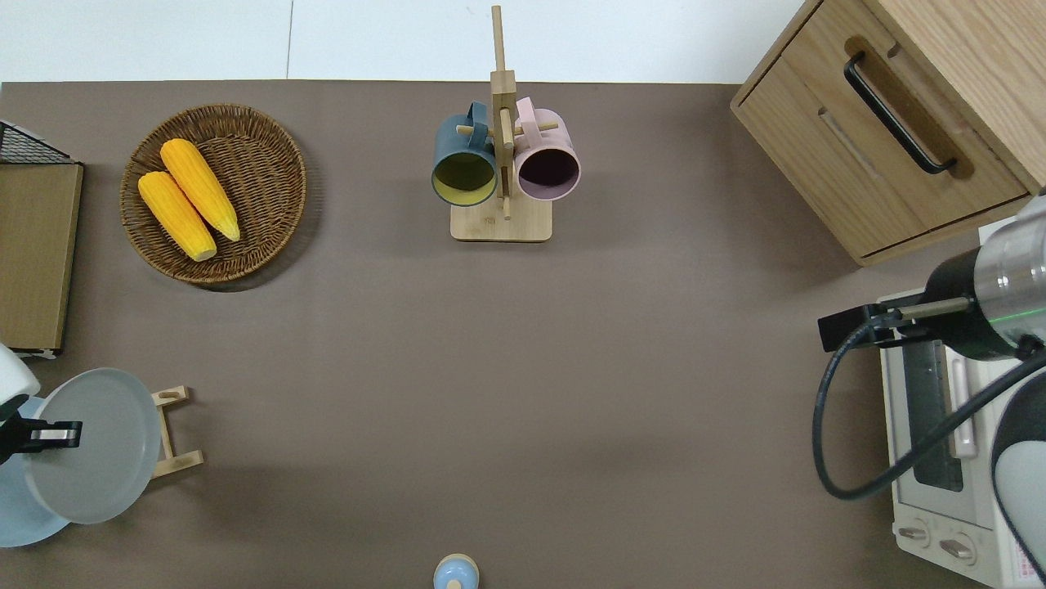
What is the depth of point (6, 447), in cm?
52.9
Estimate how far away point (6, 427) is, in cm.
52.7
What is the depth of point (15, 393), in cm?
49.0
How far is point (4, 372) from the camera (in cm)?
49.1
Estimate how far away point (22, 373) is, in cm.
49.8
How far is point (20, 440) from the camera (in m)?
0.544
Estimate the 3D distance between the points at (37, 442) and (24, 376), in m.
0.111
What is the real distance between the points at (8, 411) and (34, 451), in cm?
12.8
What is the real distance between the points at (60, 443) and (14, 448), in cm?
5.0
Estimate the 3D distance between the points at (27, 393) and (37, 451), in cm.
14.2
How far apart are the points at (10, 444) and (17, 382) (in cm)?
8.7
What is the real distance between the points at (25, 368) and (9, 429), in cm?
7.7
